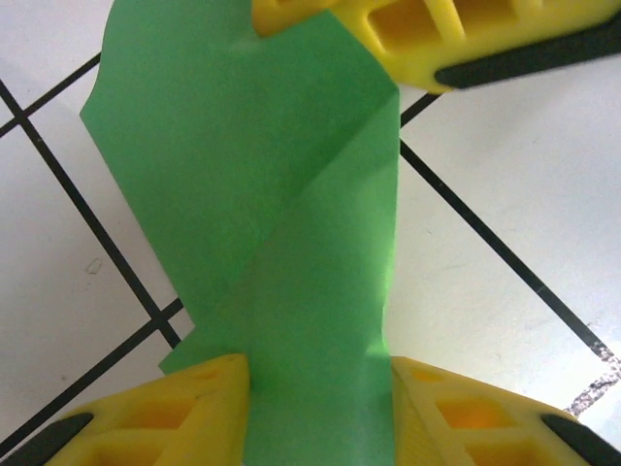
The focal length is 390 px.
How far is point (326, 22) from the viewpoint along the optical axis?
0.066 metres

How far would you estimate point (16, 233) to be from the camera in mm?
139

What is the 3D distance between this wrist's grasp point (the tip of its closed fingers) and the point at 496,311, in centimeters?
6.2

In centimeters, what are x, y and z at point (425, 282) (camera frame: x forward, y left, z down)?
(12.2, -3.7, 1.5)

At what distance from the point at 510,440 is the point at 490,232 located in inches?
3.04

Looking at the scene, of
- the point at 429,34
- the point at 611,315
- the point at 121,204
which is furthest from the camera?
the point at 121,204

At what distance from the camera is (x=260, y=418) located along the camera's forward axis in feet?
0.326

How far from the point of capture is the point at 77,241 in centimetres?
13.6

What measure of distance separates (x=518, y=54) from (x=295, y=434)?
0.319 ft

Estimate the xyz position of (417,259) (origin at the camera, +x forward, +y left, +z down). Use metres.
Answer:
(0.123, -0.035, 0.008)

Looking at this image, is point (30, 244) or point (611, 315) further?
point (30, 244)

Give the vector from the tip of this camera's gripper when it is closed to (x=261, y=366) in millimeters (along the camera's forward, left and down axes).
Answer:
(2, 13, -1)

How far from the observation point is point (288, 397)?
0.097 m

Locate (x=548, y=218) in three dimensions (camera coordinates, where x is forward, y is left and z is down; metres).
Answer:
(0.122, -0.077, -0.005)

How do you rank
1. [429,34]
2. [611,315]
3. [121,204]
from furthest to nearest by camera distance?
[121,204] > [611,315] > [429,34]

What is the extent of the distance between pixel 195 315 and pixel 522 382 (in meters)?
0.103

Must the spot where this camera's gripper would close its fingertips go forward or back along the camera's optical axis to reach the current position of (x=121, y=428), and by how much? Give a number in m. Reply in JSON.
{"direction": "back", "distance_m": 0.032}

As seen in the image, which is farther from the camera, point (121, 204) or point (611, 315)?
point (121, 204)

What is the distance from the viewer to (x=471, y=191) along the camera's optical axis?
126 mm

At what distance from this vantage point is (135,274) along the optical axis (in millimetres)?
132

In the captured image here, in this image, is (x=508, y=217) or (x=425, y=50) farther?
(x=508, y=217)

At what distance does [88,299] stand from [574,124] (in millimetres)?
176

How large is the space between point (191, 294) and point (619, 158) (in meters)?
0.147

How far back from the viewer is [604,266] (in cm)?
11.7

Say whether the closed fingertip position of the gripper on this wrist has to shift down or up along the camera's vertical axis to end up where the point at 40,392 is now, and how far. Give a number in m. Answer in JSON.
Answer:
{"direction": "down", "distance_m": 0.018}

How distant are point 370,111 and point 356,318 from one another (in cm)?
4.5

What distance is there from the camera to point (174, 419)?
0.073 meters
